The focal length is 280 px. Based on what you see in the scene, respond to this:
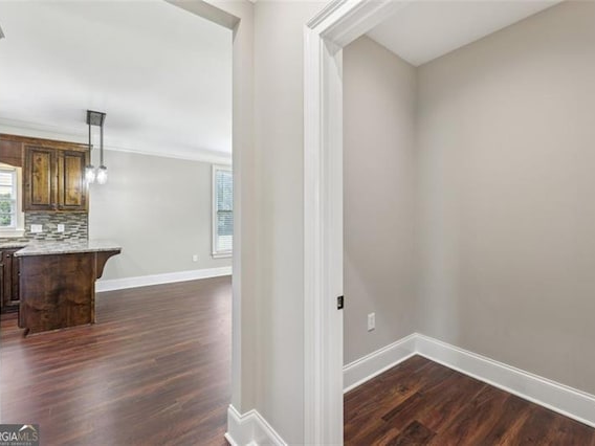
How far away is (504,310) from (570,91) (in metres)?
1.56

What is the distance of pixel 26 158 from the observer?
4189mm

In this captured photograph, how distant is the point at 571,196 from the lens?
5.79 ft

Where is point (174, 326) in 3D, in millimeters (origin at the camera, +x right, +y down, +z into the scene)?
(-1478, 1245, 3479)

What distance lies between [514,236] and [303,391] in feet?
6.10

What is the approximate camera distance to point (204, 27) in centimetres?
205

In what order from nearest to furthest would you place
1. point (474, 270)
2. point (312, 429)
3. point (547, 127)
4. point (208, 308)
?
1. point (312, 429)
2. point (547, 127)
3. point (474, 270)
4. point (208, 308)

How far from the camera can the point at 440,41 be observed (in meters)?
2.23

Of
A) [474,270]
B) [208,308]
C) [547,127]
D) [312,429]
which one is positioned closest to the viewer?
[312,429]

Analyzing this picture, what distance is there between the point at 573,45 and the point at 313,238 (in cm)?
213

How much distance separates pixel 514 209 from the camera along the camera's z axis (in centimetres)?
202

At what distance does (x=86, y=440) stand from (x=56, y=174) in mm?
4108

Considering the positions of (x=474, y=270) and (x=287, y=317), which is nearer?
(x=287, y=317)

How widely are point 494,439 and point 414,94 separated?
2.65 m

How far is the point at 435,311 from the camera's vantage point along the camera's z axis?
2.50m

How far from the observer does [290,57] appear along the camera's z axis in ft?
4.53

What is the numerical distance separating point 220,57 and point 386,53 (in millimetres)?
1396

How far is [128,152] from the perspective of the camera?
5283 millimetres

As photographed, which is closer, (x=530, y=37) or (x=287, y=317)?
(x=287, y=317)

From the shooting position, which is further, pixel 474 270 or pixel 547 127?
pixel 474 270

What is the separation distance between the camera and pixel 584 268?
1723mm

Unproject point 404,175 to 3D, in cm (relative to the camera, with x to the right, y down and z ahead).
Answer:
(98, -43, 254)

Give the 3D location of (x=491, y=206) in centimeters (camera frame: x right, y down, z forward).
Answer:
(152, -13, 214)
